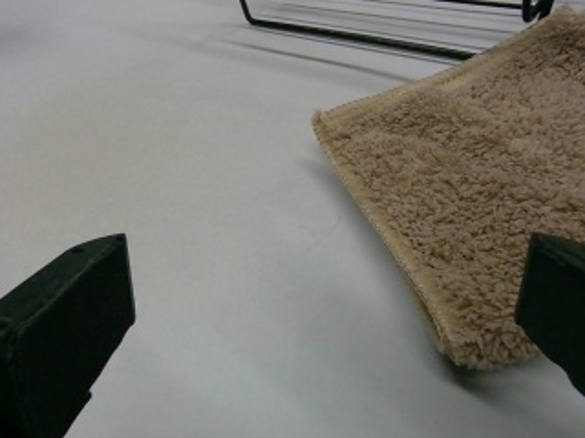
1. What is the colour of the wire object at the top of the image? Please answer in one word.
Black
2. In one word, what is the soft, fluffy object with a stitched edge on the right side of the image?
Cloth
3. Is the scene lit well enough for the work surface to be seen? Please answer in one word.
Yes
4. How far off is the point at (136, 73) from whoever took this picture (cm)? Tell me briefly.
The depth is 29.5 cm.
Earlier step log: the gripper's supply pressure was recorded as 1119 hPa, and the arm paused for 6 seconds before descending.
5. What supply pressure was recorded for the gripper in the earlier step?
The recorded supply pressure was 1119 hPa.
